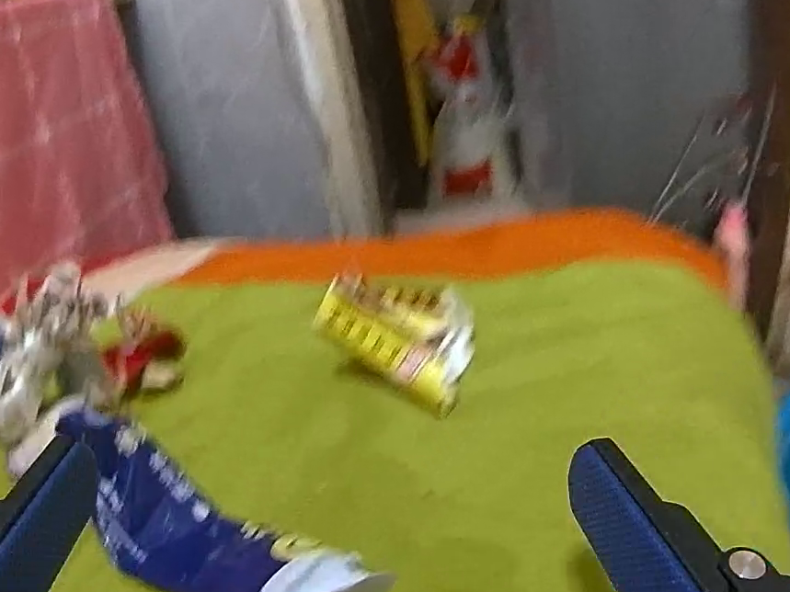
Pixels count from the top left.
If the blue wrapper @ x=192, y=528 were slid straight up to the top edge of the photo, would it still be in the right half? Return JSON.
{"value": "no"}

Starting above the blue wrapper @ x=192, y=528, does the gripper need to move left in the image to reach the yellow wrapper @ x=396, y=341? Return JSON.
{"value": "no"}

